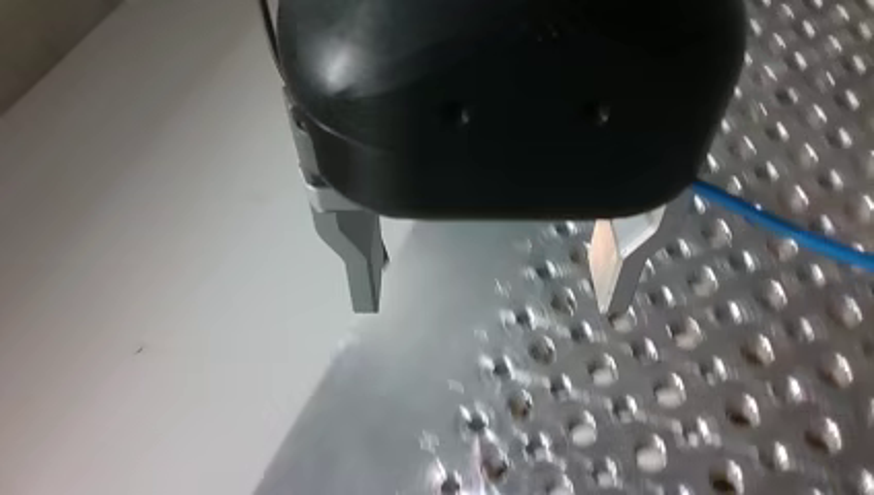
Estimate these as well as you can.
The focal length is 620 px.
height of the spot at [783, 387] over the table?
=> 0.0 cm
